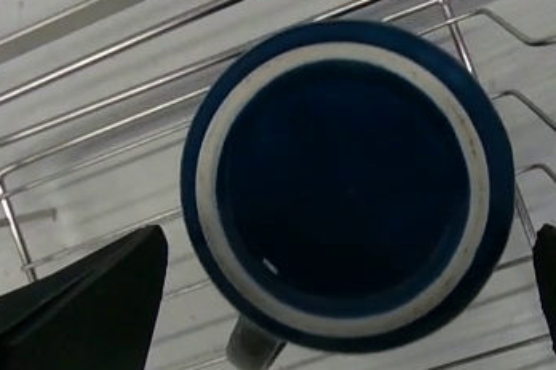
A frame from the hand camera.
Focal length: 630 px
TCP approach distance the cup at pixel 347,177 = 0.9 cm
